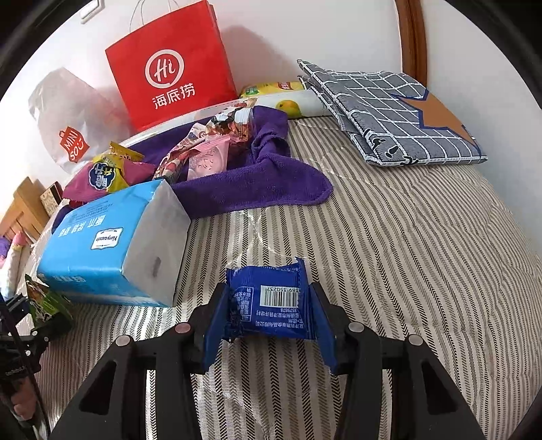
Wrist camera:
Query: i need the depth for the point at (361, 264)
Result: 13.0 centimetres.
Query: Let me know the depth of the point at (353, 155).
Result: I'd estimate 22.2 centimetres.
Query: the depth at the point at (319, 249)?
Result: The camera is 14.4 centimetres from the point at (319, 249).
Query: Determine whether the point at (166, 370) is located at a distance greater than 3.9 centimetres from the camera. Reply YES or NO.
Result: YES
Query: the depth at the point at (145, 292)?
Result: I'd estimate 10.7 centimetres.
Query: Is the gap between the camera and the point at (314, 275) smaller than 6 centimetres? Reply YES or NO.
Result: NO
